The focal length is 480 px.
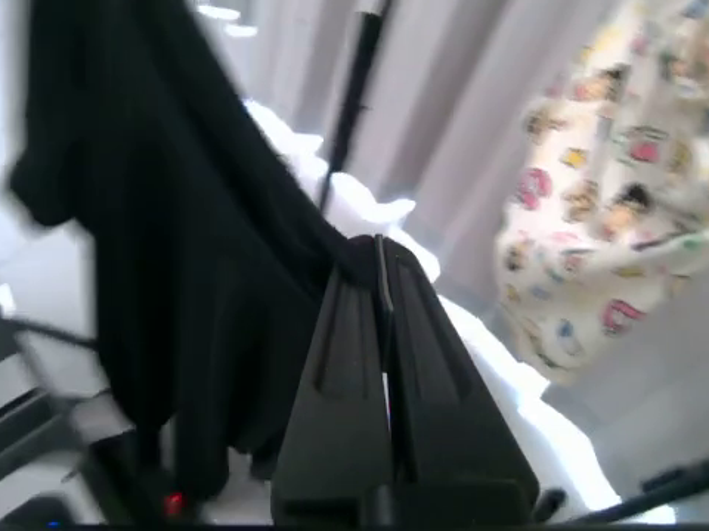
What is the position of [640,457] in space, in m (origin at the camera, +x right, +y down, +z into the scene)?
(0.631, 0.427, 1.086)

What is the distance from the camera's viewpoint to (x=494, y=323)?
125.7cm

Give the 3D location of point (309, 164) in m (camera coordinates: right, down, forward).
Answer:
(-0.147, -0.321, 1.494)

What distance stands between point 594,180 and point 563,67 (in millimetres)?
523

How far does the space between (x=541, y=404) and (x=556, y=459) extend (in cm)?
12.4

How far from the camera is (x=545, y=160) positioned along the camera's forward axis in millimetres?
588

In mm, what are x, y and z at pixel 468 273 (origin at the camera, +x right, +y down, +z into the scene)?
(302, 19, 1305)

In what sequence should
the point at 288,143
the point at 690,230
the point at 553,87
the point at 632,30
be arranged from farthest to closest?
the point at 288,143 → the point at 553,87 → the point at 632,30 → the point at 690,230

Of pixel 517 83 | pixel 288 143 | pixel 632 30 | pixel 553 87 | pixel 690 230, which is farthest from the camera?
pixel 288 143

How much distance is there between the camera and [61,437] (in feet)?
1.661

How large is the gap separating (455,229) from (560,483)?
0.651m

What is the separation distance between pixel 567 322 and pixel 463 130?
789 mm

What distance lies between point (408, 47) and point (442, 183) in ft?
1.158

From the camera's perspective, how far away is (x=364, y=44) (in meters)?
0.698

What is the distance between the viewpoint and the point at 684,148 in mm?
390

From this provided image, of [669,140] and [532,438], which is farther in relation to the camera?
[532,438]

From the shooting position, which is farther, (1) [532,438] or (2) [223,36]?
(2) [223,36]

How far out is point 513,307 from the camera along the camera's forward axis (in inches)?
22.68

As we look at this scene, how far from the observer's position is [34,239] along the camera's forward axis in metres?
1.121

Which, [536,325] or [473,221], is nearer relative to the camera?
[536,325]

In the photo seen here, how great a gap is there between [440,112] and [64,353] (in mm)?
1042

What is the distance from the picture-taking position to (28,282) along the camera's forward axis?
1056 mm

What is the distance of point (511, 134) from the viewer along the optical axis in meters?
1.086
